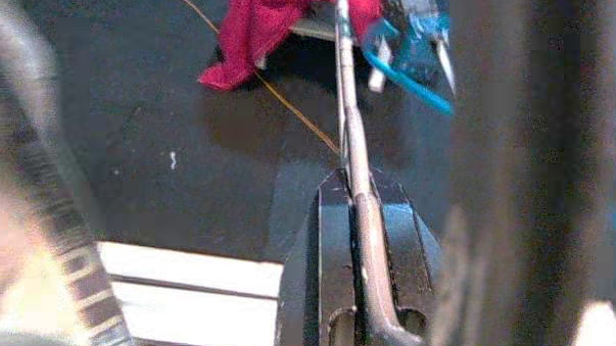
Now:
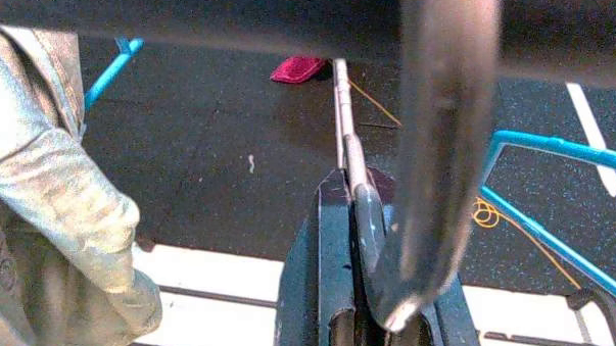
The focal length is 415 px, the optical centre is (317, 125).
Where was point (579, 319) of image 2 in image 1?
hidden
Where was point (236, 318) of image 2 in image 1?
[150, 307]
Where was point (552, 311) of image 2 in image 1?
hidden
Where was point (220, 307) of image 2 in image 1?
[133, 296]
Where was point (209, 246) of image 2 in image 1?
[125, 236]
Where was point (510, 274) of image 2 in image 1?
hidden
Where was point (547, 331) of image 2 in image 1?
hidden
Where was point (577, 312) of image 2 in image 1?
hidden
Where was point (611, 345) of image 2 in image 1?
hidden
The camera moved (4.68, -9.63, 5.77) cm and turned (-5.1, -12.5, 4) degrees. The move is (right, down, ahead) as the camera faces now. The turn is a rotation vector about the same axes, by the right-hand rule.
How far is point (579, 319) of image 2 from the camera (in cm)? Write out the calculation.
In image 1: hidden, so can't triangulate
Estimated depth ≈ 84.1 cm
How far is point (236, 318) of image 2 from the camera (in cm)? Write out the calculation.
In image 1: (150, 307)
Lens distortion: small
Without the rotation = (150, 307) rotated by (5.1, 12.5, -4) degrees = (262, 263)
Disparity in y = 263 - 318 = -55 px
Pixels from centre = 263 - 125 = 138 px
Depth = (focal length × move down - pixels from centre × move ahead) / disparity = (415 × (-9.63) - 138 × 5.77) / (-55) = (-3996.45 - 796.26) / (-55) = -4792.71 / (-55) = 87.1 cm
